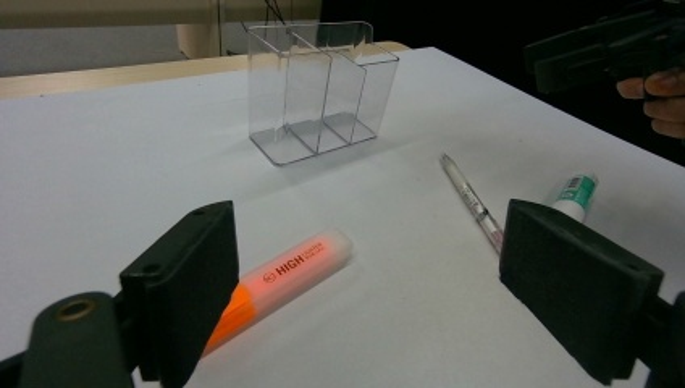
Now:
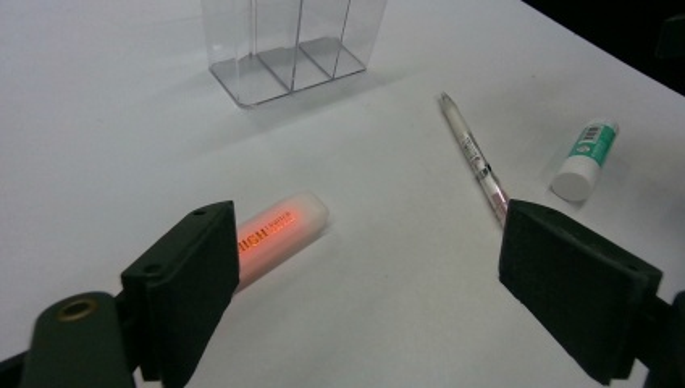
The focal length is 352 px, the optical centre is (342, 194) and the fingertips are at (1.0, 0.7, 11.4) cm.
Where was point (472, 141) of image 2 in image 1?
[470, 190]
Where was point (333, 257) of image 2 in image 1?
[357, 283]
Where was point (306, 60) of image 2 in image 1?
[327, 130]
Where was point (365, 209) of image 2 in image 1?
[383, 244]
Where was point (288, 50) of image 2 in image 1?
[314, 123]
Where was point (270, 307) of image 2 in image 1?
[304, 323]
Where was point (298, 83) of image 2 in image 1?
[321, 147]
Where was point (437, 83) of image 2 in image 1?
[437, 146]
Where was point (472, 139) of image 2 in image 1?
[470, 189]
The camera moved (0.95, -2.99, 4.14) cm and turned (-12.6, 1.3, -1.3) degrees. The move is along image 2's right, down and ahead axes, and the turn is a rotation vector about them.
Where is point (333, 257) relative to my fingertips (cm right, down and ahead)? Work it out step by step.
Same point in image 1: (357, 283)
Lens distortion: small
Without the rotation = (357, 283) rotated by (12.6, -1.3, 1.3) degrees = (348, 204)
Disparity in y = 204 − 257 = -53 px
Pixels from centre = 204 − 194 = 10 px
Depth = (focal length × move down − pixels from centre × move ahead) ÷ disparity = (352 × (-2.99) − 10 × 4.14) ÷ (-53) = (-1052.48 − 41.4) ÷ (-53) = -1093.88 ÷ (-53) = 20.6 cm
Right of the camera = (x − centre x) × depth ÷ focal length = (333 − 342) × 20.6 ÷ 352 = -0.5 cm
Down from the camera = (y − centre y) × depth ÷ focal length = (257 − 194) × 20.6 ÷ 352 = 3.7 cm
From the fingertips = (right, down, depth) − fingertips = (-0.5, 3.7, 20.6) − (1.0, 0.7, 11.4) = (-1.5, 3.0, 9.2) cm
If I closed now, would that point be between the fingertips? no
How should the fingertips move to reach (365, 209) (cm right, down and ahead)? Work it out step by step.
Same point in image 1: (383, 244)
Lens distortion: small
Without the rotation = (383, 244) rotated by (12.6, -1.3, 1.3) degrees = (374, 167)
Disparity in y = 167 − 209 = -42 px
Pixels from centre = 167 − 194 = -27 px
Depth = (focal length × move down − pixels from centre × move ahead) ÷ disparity = (352 × (-2.99) − (-27) × 4.14) ÷ (-42) = (-1052.48 − (-111.78)) ÷ (-42) = -940.7 ÷ (-42) = 22.4 cm
Right of the camera = (x − centre x) × depth ÷ focal length = (365 − 342) × 22.4 ÷ 352 = 1.5 cm
Down from the camera = (y − centre y) × depth ÷ focal length = (209 − 194) × 22.4 ÷ 352 = 1.0 cm
From the fingertips = (right, down, depth) − fingertips = (1.5, 1.0, 22.4) − (1.0, 0.7, 11.4) = (0.5, 0.3, 11.0) cm
If I closed now, would that point be between the fingertips? no
